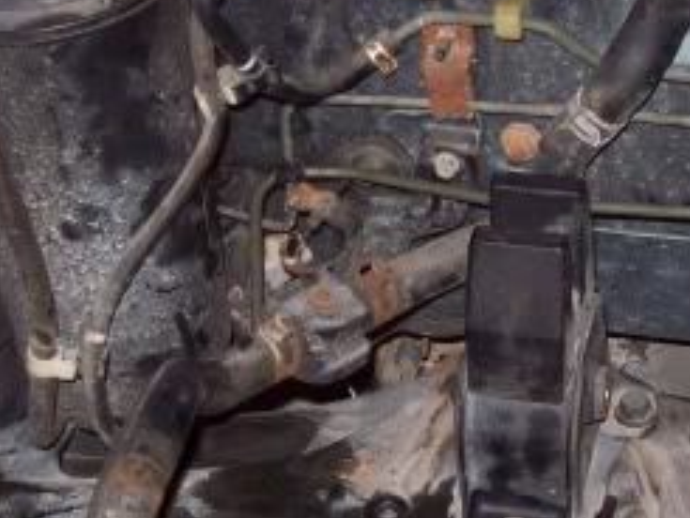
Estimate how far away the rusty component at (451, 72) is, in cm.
87.0
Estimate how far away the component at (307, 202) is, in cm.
92.0
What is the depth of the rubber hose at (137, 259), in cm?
83.0
